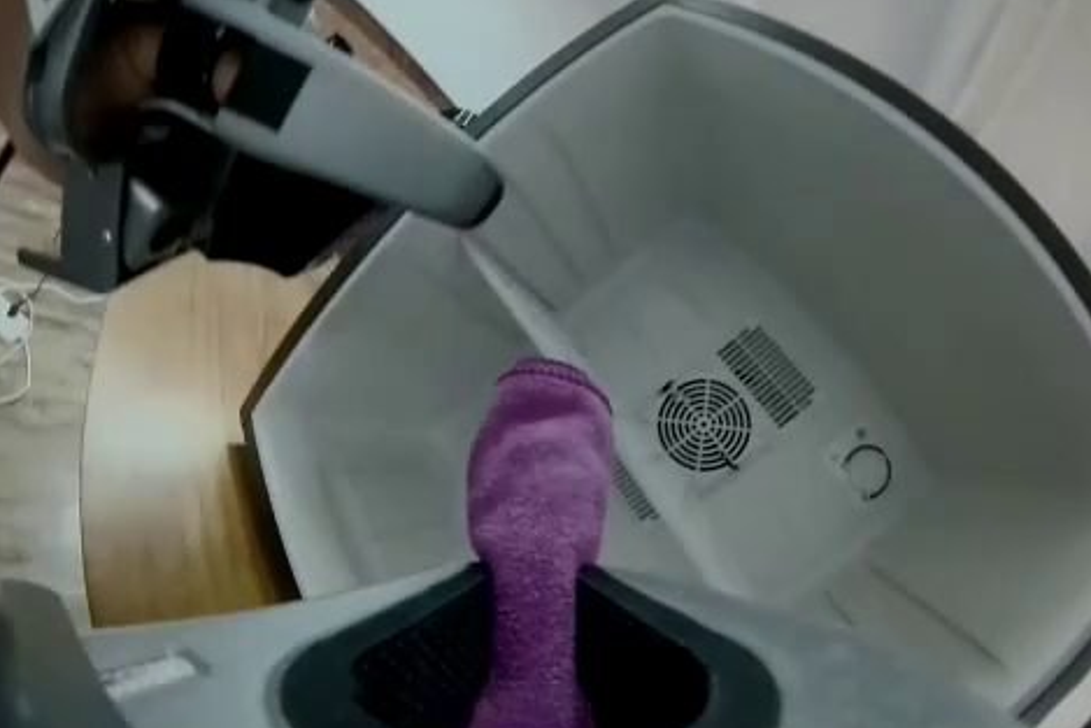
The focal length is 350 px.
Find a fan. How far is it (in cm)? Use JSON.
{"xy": [703, 417], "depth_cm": 28.3}
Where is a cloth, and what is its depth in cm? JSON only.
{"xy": [538, 536], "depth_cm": 10.0}
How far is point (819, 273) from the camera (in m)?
0.214
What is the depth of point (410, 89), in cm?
234.2
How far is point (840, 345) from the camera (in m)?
0.240
